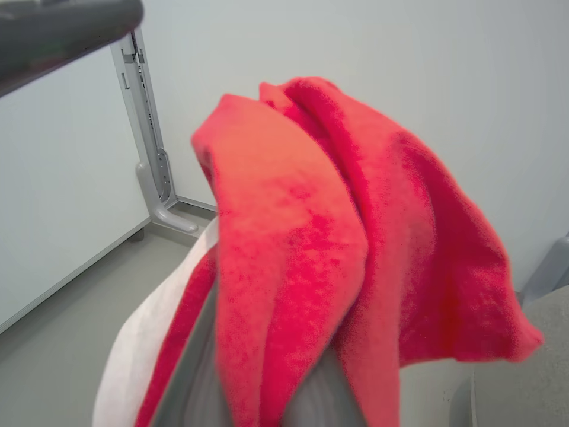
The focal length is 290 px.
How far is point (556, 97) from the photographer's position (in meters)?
0.475

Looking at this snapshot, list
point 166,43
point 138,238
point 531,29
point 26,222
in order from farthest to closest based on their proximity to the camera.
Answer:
point 138,238 > point 166,43 > point 26,222 > point 531,29

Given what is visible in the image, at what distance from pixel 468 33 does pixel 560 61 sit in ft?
0.432

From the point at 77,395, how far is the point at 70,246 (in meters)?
0.316

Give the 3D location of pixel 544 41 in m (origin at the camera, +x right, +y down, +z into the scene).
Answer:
(0.373, -0.246, 0.440)

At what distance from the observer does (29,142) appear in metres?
0.497

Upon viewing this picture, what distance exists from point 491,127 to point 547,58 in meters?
0.122

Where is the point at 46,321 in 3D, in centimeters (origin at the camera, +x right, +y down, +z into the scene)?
(-56.1, 25.7, 62.0)

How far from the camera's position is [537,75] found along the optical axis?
468 millimetres

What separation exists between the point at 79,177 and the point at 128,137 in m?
0.164

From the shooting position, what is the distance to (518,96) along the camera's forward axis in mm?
496

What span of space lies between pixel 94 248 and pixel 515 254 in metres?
0.957

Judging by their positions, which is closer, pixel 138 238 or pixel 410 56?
pixel 410 56

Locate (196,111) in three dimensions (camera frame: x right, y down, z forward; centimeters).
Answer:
(-23.2, -27.1, 75.1)

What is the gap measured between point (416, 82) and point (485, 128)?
144 mm

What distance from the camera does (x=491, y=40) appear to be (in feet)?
1.526

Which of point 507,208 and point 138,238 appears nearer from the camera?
point 507,208

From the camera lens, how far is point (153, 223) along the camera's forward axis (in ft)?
2.952

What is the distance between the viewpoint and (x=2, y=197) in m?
0.475

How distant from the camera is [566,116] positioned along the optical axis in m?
0.486

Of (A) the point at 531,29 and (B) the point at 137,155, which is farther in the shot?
(B) the point at 137,155

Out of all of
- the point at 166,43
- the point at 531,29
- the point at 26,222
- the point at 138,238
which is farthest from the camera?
the point at 138,238

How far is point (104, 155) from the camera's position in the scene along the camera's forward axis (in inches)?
25.72
